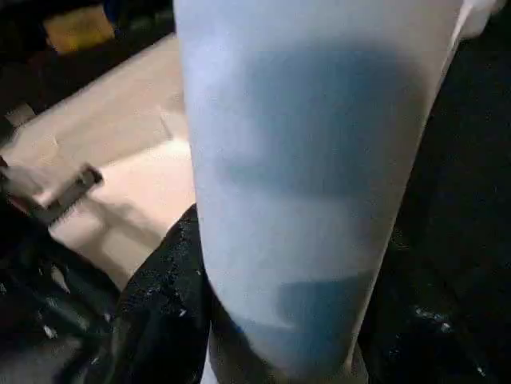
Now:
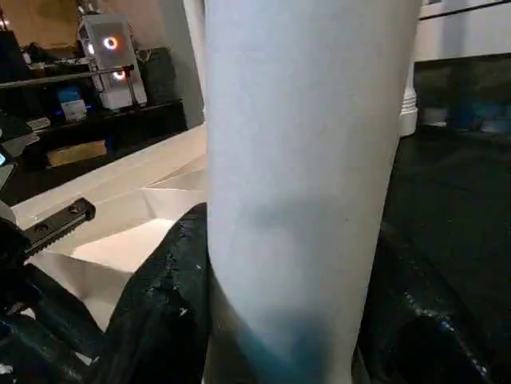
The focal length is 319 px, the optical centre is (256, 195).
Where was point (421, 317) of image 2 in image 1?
on the gripper
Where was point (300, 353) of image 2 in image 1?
out of view
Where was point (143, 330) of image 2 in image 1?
on the gripper
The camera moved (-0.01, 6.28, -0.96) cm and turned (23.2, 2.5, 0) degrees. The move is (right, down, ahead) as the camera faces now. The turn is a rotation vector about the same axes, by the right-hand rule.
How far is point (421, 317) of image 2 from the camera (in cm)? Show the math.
Match in image 1: it moves with the camera, so can't triangulate
Depth ≈ 6.3 cm
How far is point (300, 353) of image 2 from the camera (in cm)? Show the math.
Match in image 1: out of view, so can't triangulate
Depth ≈ 7.1 cm
